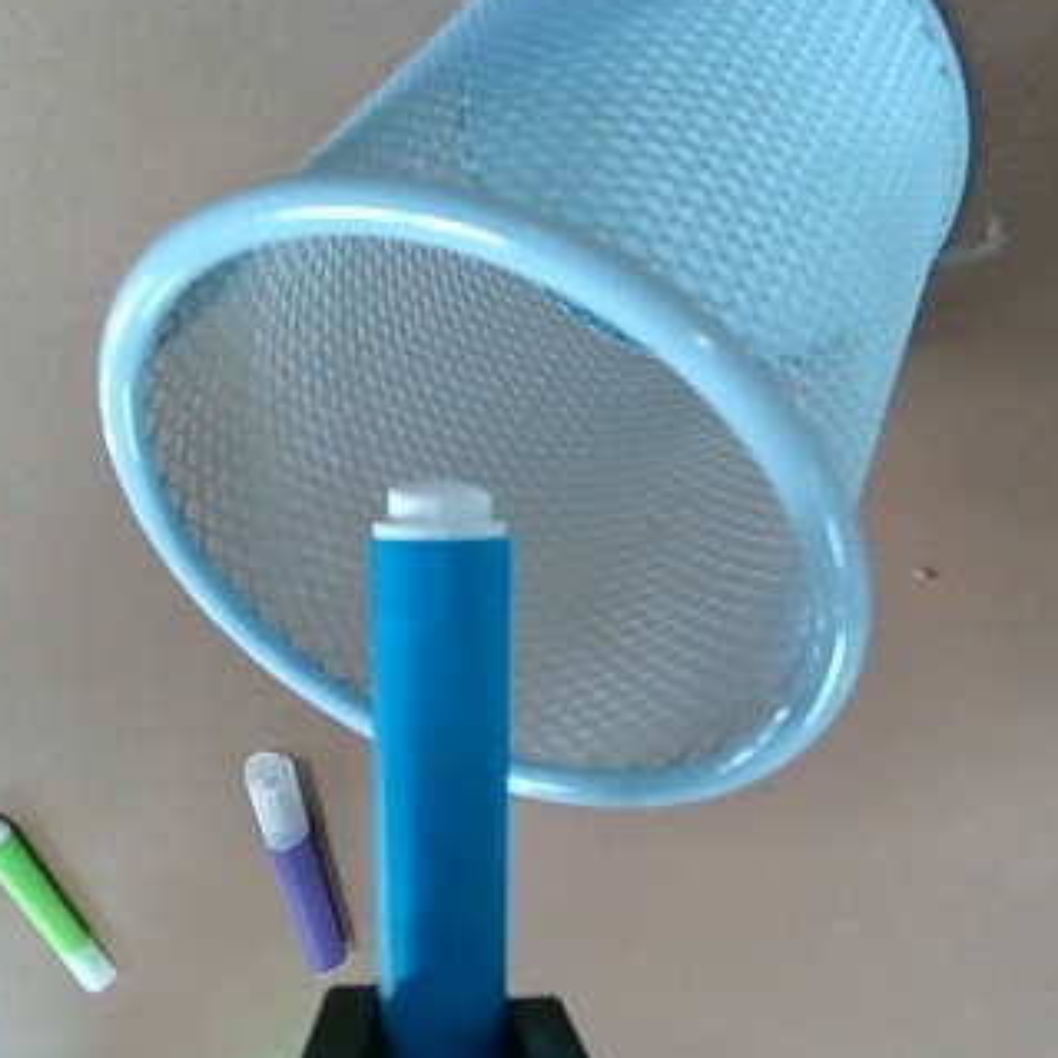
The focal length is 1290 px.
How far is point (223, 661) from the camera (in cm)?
37.5
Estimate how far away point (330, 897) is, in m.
0.461
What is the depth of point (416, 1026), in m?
0.143
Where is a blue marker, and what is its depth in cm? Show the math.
Position in the image: (442, 552)
Edge pixels: (379, 935), (505, 935)
Size in the image = 505 − 379 = 126 px
True size ≈ 1.4 cm
Distance = focal length × true size ÷ size in the image = 1290 × 1.4 ÷ 126 = 14.3 cm
